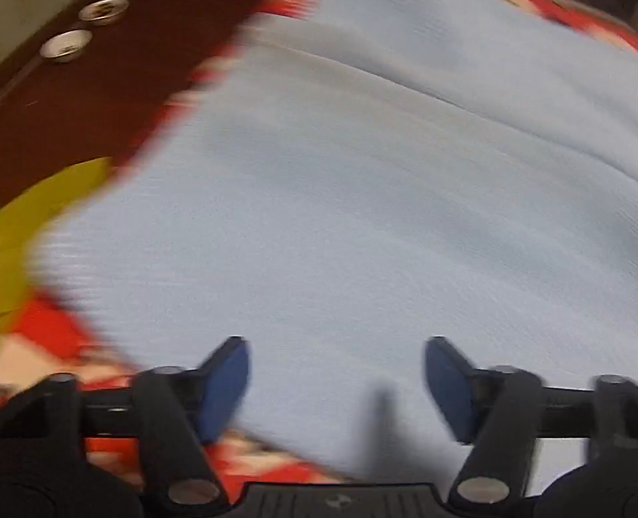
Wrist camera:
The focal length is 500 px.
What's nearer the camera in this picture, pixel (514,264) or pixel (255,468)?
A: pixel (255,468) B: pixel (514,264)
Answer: A
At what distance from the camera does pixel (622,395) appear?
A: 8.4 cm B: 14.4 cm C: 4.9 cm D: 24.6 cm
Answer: A
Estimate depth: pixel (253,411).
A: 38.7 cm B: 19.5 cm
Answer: B
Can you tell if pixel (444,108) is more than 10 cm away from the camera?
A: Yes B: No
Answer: A
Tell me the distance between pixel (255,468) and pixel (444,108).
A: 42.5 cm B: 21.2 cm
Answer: B
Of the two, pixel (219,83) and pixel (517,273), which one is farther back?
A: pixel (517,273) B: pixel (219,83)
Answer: B
